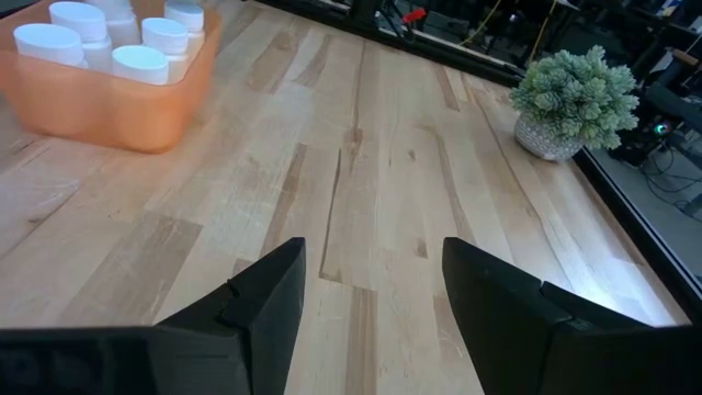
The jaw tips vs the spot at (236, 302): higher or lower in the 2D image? higher
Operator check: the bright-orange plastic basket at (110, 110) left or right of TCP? left
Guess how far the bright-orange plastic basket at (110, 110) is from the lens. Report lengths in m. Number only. 0.264
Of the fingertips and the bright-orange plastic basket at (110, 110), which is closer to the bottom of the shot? the fingertips
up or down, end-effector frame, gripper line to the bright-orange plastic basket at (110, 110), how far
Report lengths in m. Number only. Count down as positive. -0.023
